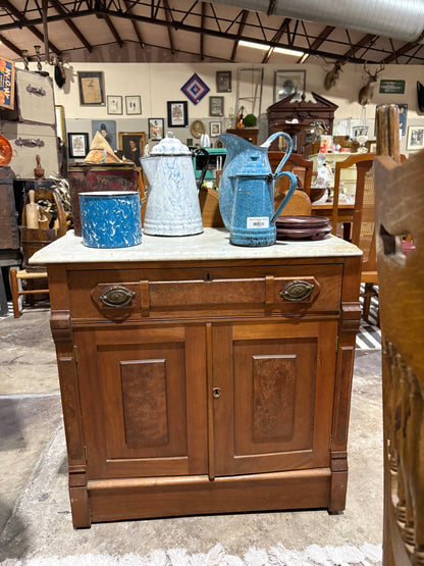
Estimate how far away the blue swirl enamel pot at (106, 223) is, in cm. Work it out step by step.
Opposite edges: (80, 220), (141, 220)
True size ≈ 18.4 cm
Size in the image = 141 - 80 = 61 px
Focal length ≈ 420 px
Depth = focal length · true size / size in the image = 420 · 18.4 / 61 = 126.7 cm
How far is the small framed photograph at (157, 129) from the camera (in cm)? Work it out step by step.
Opposite edges: (156, 117), (156, 141)
True size ≈ 39.1 cm
Size in the image = 141 - 117 = 24 px
Depth = focal length · true size / size in the image = 420 · 39.1 / 24 = 684.2 cm
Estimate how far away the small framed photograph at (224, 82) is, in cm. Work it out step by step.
Opposite edges: (223, 70), (223, 93)
True size ≈ 37.4 cm
Size in the image = 93 - 70 = 23 px
Depth = focal length · true size / size in the image = 420 · 37.4 / 23 = 683.0 cm
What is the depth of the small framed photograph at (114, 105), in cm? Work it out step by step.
Opposite edges: (114, 95), (114, 115)
True size ≈ 33.3 cm
Size in the image = 115 - 95 = 20 px
Depth = focal length · true size / size in the image = 420 · 33.3 / 20 = 699.3 cm
